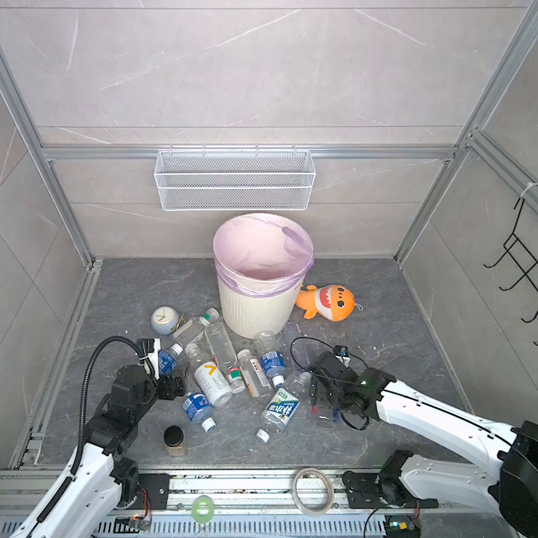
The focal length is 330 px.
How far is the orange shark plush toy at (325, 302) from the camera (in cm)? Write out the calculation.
True span ≈ 10.7 cm
Endpoints: (324, 319), (326, 285)
Span in the image = √((326 - 324)² + (319 - 285)²) = 34 px
Distance = focal length × true span / span in the image = 330 × 10.7 / 34 = 103.9 cm
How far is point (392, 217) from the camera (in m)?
1.126
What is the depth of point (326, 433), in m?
0.837
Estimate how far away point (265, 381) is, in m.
0.880
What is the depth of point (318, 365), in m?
0.672
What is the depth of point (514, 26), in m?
0.724
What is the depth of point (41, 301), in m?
0.986
